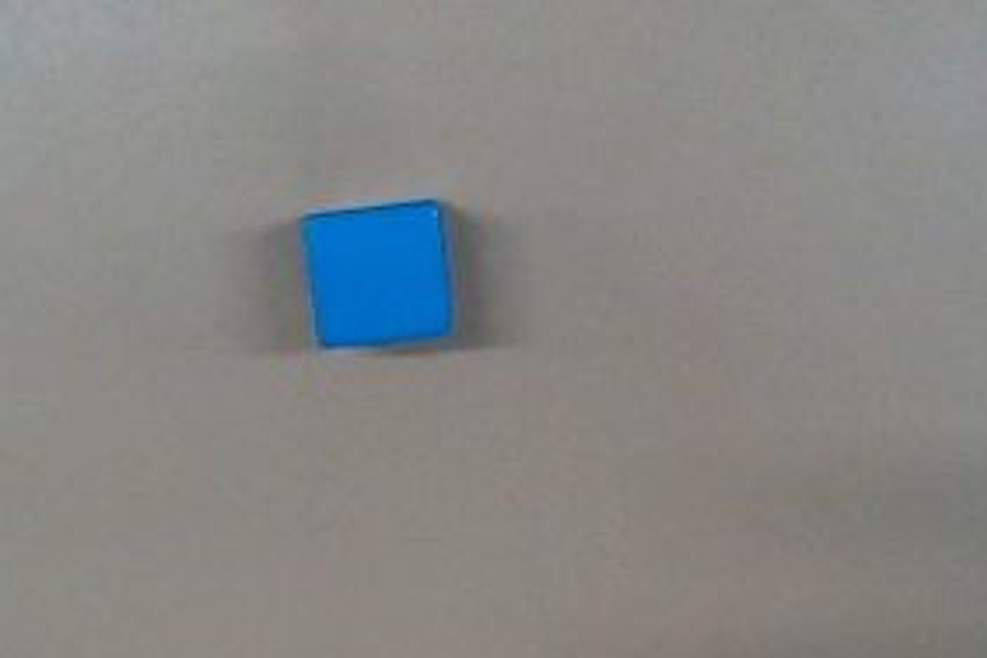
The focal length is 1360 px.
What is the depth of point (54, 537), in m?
0.564
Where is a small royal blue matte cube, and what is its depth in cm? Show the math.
Pixel: (379, 271)
Edges: (371, 209), (387, 341)
Apparent size = √((387 − 371)² + (341 − 209)²) = 133 px
True size ≈ 4.8 cm
Distance = focal length × true size / apparent size = 1360 × 4.8 / 133 = 49.1 cm
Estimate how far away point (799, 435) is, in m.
0.550
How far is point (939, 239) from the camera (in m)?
0.533
